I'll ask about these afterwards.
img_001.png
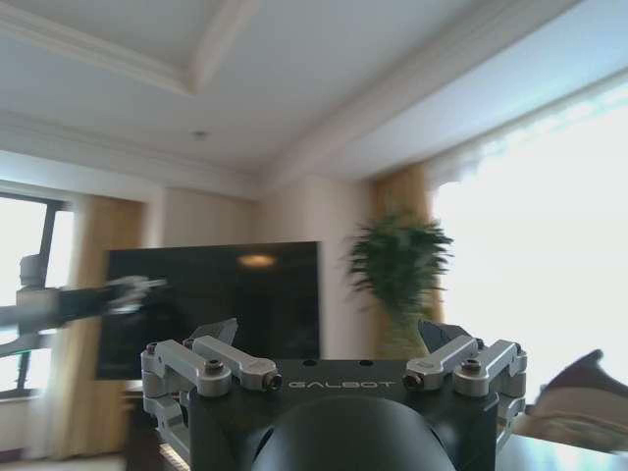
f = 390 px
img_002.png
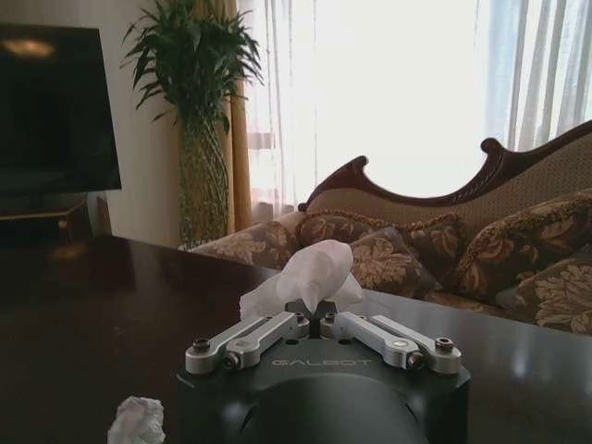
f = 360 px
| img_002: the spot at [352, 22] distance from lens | 2.15 m |
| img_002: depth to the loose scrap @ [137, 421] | 0.24 m |
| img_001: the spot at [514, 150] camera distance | 2.49 m |
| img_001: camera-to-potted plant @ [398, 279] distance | 2.16 m |
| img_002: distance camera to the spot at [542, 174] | 1.34 m |
